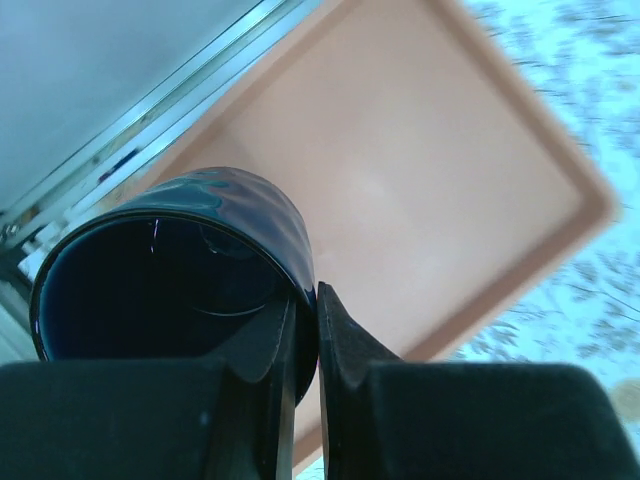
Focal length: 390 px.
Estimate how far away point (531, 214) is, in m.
0.279
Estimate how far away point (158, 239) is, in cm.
17.6
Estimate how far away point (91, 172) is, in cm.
31.2
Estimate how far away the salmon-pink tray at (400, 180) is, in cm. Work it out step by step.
Physical span: about 23.5 cm
Edges: (259, 62), (482, 325)
Span in the image = sqrt((482 - 259)^2 + (325 - 62)^2) = 345 px
Distance = focal length * physical span / span in the image = 390 * 23.5 / 345 = 26.6 cm
